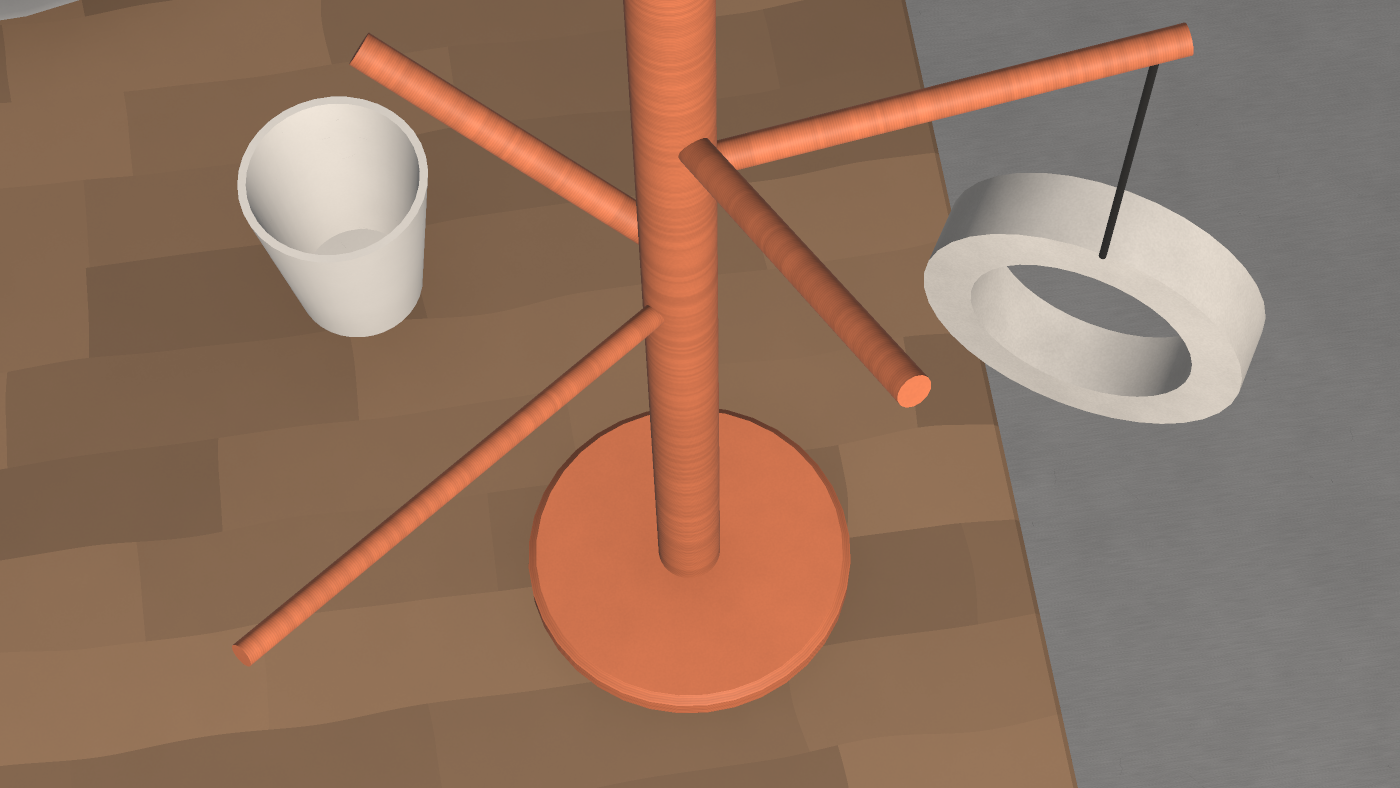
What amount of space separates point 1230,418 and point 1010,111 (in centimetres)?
29.1

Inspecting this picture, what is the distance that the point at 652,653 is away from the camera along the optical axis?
3.106 ft

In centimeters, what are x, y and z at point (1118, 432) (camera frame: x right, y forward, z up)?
(29.6, 187.9, -2.7)

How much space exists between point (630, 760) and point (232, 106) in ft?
1.037

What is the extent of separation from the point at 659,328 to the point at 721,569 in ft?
0.654

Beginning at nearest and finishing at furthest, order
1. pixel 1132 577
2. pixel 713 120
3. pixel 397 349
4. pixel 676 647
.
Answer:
pixel 713 120, pixel 676 647, pixel 397 349, pixel 1132 577

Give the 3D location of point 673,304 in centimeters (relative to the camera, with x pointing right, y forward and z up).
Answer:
(-0.8, 76.2, 2.6)

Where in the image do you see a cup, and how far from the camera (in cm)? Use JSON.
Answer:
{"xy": [341, 206], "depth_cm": 101.9}

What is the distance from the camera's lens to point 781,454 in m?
0.979

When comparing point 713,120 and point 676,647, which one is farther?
point 676,647

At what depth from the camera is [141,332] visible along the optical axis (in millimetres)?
1019

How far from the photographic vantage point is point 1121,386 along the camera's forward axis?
895mm

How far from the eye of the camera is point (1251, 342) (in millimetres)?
848

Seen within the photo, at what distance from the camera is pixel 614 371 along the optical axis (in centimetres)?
101.0

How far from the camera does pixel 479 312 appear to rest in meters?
1.021

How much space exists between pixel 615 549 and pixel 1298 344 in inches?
41.46

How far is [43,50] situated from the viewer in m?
1.073
